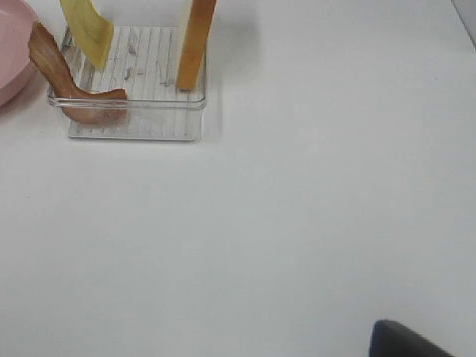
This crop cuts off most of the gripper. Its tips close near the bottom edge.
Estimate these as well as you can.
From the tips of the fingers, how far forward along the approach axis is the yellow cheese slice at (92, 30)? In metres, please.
0.434 metres
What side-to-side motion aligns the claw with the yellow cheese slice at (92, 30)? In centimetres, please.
8.0 centimetres left
